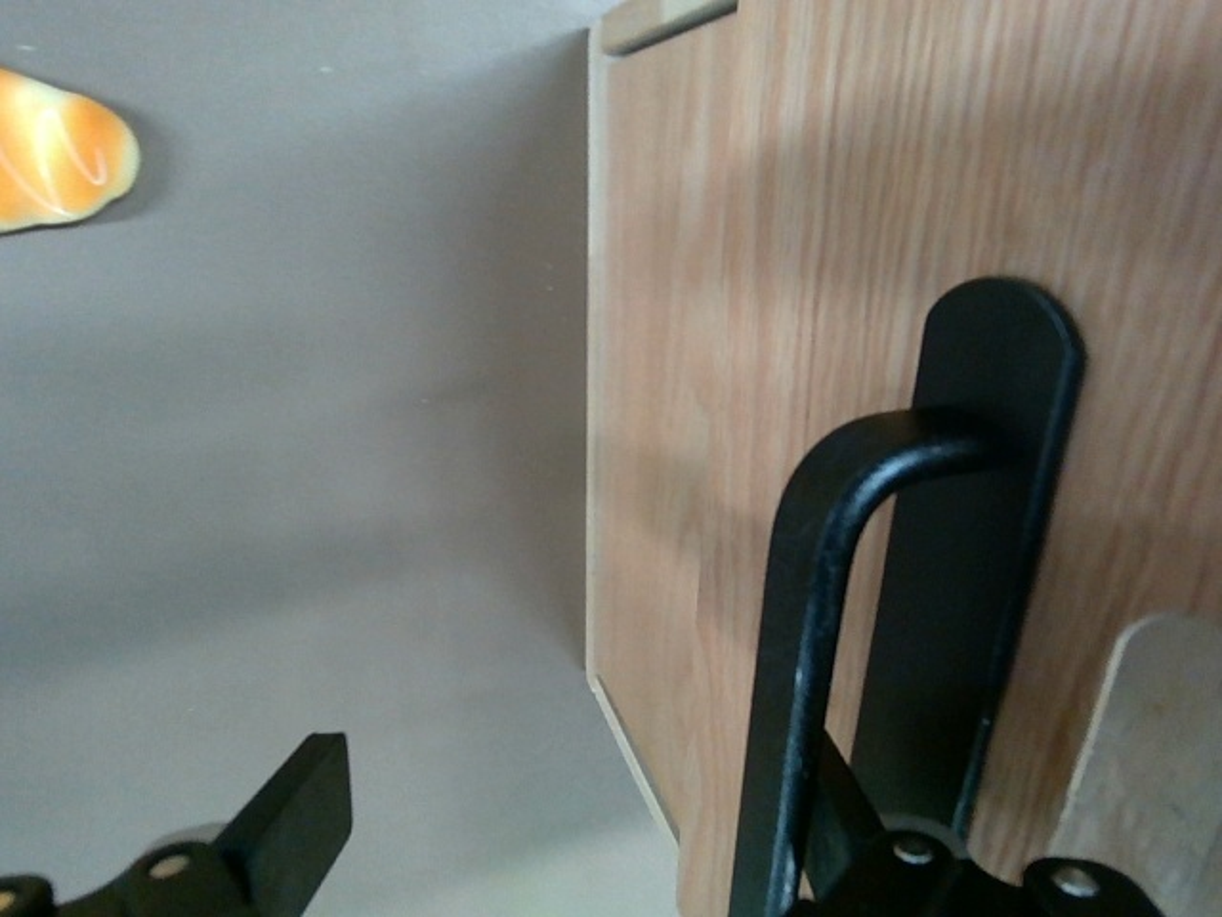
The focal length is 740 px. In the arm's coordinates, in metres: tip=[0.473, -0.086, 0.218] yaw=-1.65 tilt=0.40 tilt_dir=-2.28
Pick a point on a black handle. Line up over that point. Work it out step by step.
Black handle: pixel (898, 631)
Where the gripper would land: (441, 415)
Offset right in the picture ~ 0.062 m
Offset up in the picture ~ 0.025 m, ignoring height (the point only appears below the landing spot because of the viewpoint)
Picture right, in the arm's axes = (cos(yaw), sin(yaw)) = (cos(-1.65), sin(-1.65)) = (-0.079, -0.997)
Picture up, in the arm's axes = (-sin(yaw), cos(yaw)) = (0.997, -0.079)
Move = offset right * picture right + offset up * picture up = 0.062 * (-0.079, -0.997) + 0.025 * (0.997, -0.079) = (0.020, -0.064) m
Target = tip + move = (0.473, -0.086) + (0.020, -0.064) = (0.493, -0.150) m
Distance to move = sqrt(0.020**2 + (-0.064)**2) = 0.067 m
Lined up already (within 0.02 m)? 0.067 >= 0.02, so no
